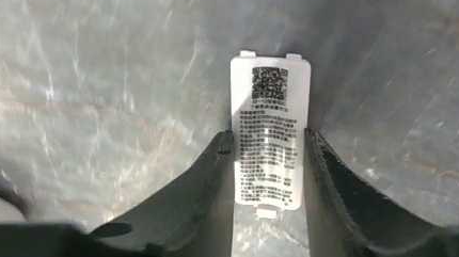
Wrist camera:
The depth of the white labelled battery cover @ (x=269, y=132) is 151 millimeters.
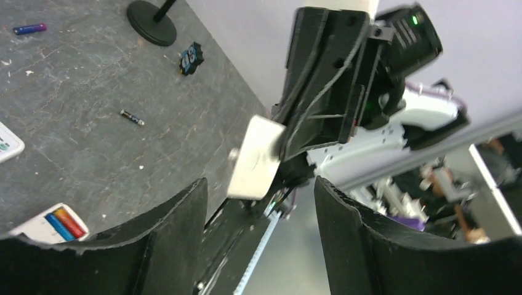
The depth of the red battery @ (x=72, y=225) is 326 millimeters.
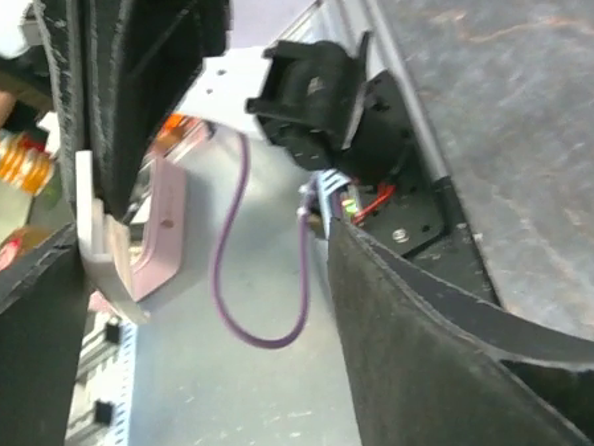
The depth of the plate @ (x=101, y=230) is 145 millimeters.
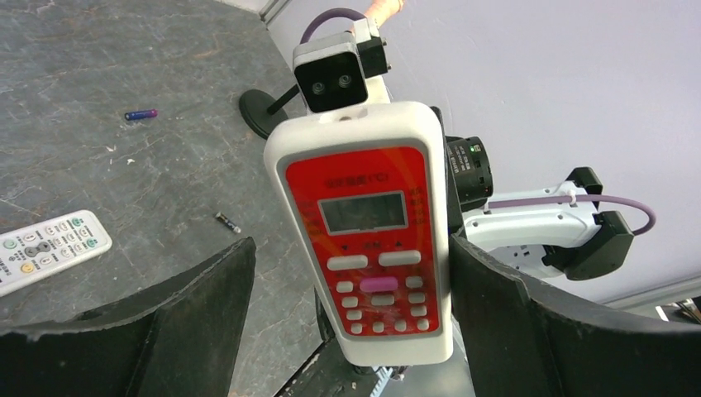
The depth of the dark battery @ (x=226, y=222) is 515 millimeters.
